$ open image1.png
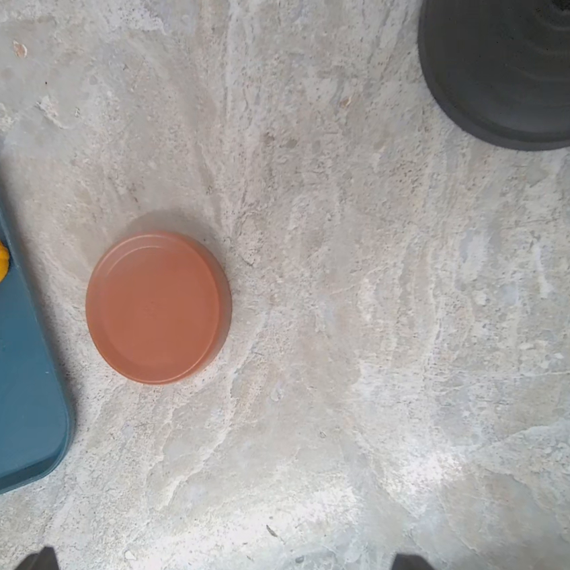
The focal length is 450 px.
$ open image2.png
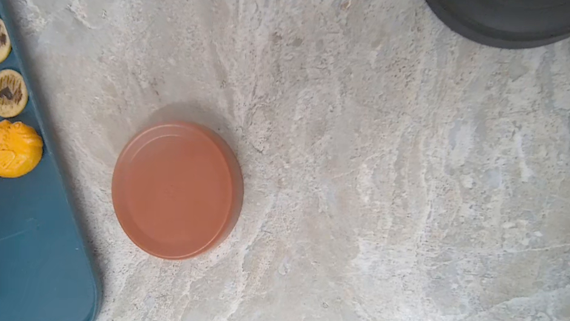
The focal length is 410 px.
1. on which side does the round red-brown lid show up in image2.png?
Left
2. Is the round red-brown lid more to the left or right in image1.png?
Left
